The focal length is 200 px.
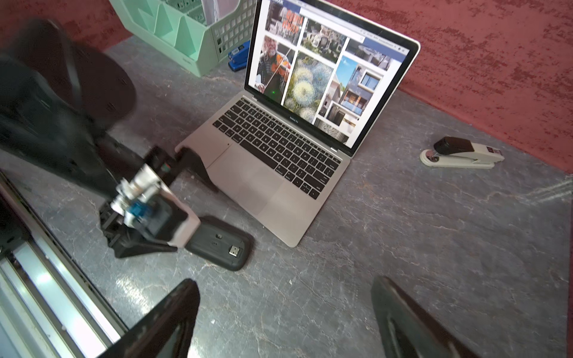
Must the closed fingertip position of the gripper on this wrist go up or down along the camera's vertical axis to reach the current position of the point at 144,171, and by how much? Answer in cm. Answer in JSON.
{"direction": "up", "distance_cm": 5.3}

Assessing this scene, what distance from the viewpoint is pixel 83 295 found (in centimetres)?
30.3

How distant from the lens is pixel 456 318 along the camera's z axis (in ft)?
1.027

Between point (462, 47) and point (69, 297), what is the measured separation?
0.835 metres

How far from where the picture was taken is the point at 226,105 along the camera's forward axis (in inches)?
18.64

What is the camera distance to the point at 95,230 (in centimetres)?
34.6

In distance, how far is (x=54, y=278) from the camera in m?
0.313

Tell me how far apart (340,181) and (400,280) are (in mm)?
186

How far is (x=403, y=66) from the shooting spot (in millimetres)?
314

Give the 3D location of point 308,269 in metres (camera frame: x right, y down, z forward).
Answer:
(0.043, 0.148, 0.334)

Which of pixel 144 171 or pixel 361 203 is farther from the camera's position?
pixel 361 203

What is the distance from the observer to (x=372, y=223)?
1.224ft

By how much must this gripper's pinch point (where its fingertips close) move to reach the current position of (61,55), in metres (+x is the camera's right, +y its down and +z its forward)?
(-0.156, -0.128, 0.044)

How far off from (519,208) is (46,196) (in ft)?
2.971

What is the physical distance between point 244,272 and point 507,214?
514 millimetres

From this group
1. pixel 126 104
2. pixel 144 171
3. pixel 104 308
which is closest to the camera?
pixel 126 104

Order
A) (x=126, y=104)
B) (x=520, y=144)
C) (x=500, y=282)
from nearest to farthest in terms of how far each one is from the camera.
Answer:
(x=126, y=104)
(x=500, y=282)
(x=520, y=144)

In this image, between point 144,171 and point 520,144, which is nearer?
point 144,171

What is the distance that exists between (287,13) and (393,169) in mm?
354

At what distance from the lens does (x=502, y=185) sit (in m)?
0.421

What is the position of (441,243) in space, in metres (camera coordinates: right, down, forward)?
(0.287, 0.116, 0.363)

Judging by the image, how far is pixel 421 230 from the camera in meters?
0.371

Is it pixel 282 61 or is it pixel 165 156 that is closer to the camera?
pixel 165 156

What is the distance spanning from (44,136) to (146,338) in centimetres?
20.0

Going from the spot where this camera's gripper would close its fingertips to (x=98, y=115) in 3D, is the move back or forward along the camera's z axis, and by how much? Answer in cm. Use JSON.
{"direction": "forward", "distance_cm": 5.6}

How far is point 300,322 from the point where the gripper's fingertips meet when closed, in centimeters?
26.1

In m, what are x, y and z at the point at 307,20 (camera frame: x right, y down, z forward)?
(0.044, -0.256, 0.357)
